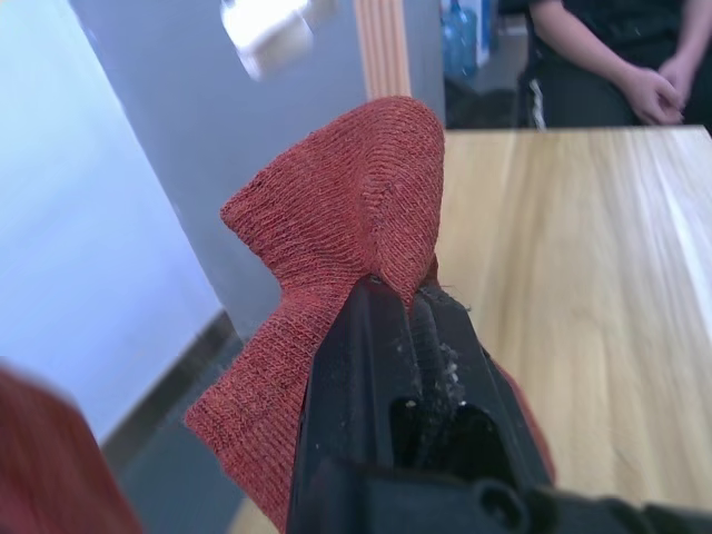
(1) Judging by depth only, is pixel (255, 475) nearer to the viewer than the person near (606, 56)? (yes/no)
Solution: Yes.
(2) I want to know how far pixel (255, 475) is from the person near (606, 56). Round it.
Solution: ~102 cm
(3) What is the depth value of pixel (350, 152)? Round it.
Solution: Roughly 11 cm.
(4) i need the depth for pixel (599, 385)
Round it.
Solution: 25 cm.
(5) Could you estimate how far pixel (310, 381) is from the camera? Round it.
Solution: I'd say 7 cm.
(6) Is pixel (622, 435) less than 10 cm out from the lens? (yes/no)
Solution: No.
